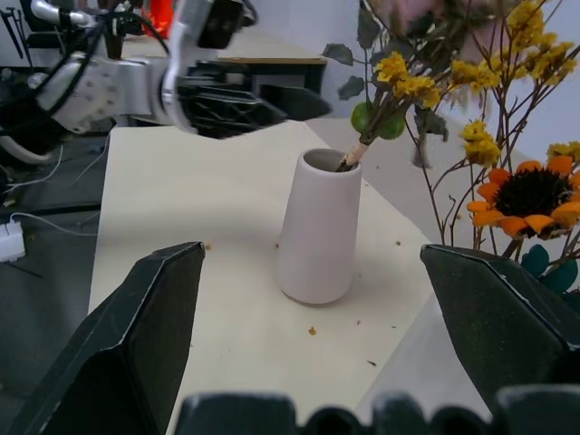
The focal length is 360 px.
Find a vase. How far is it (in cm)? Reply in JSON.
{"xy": [314, 256], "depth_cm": 32.2}
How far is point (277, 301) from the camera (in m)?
0.357
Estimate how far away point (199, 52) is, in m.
0.291
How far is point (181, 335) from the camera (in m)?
0.081
